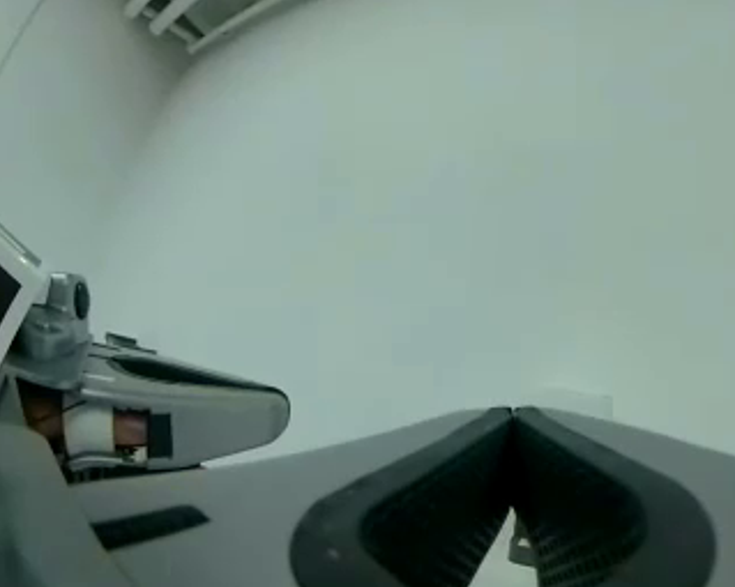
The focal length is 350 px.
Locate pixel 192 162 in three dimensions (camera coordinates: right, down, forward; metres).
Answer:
(-0.653, -0.439, 1.241)

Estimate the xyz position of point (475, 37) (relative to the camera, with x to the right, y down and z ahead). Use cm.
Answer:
(19.7, -56.0, 61.5)

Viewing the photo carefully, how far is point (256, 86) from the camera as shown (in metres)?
1.150

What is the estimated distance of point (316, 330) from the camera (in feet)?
2.066

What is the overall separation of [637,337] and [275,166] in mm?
859

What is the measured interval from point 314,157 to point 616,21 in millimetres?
711

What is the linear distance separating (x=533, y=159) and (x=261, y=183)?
676 mm

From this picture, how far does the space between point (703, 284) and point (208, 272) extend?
100.9cm

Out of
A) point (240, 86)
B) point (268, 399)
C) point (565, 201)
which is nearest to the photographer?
point (268, 399)

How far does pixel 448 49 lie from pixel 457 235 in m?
0.480

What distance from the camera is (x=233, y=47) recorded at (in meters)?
1.544

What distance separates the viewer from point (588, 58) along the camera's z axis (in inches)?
17.22

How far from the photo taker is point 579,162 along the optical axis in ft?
1.341

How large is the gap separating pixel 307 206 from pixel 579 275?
1.829ft

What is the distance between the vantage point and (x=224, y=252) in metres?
0.891

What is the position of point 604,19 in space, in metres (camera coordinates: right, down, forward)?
(0.418, -0.541, 0.435)

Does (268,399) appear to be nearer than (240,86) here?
Yes

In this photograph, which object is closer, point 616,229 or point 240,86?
point 616,229

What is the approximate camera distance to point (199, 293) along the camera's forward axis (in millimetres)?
915

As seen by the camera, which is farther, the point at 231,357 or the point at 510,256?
the point at 231,357

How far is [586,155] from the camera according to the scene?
404 millimetres

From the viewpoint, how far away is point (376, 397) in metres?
0.523

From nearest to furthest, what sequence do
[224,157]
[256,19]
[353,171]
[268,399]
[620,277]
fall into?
1. [268,399]
2. [620,277]
3. [353,171]
4. [224,157]
5. [256,19]
